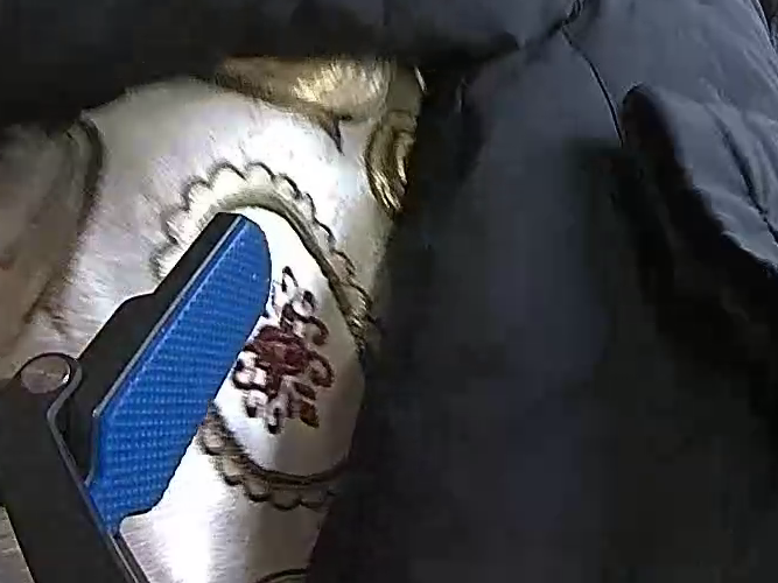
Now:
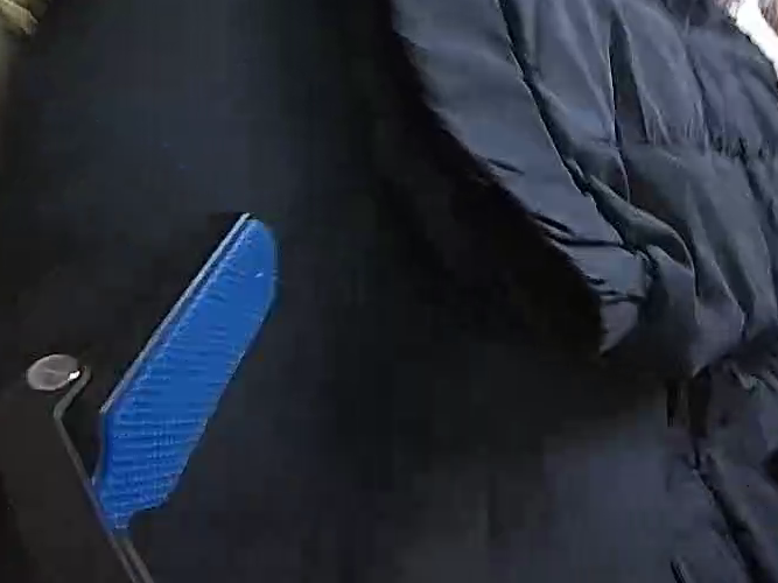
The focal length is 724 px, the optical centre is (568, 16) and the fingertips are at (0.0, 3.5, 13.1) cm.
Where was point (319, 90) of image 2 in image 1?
[612, 245]
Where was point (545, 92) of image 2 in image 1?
[776, 229]
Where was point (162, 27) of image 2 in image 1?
[509, 206]
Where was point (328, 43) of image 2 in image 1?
[616, 210]
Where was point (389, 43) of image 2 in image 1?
[680, 196]
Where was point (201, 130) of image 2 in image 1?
[538, 277]
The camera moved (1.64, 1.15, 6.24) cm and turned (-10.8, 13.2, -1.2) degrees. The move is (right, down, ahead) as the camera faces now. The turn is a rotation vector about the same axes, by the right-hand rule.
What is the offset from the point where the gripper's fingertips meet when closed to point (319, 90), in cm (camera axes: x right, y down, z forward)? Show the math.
Match in image 1: (612, 245)
Lens distortion: too large to triangulate
Estimated depth ≈ 14.3 cm
Right of the camera ≈ -5.2 cm
Down from the camera ≈ 1.5 cm
Offset = (right, down, depth) - fingertips = (-5.2, 1.5, 14.3) - (0.0, 3.5, 13.1) = (-5.2, -2.0, 1.2) cm
Between the fingers? no
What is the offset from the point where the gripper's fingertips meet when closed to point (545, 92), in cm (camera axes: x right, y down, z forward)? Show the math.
Match in image 1: (776, 229)
Lens distortion: too large to triangulate
Estimated depth ≈ 19.5 cm
Right of the camera = (x - centre x) * depth / focal length = (545 - 568) * 19.5 / 724 = -0.6 cm
Down from the camera = (y - centre y) * depth / focal length = (92 - 16) * 19.5 / 724 = 2.0 cm
Offset = (right, down, depth) - fingertips = (-0.6, 2.0, 19.5) - (0.0, 3.5, 13.1) = (-0.6, -1.5, 6.4) cm
Between the fingers? no
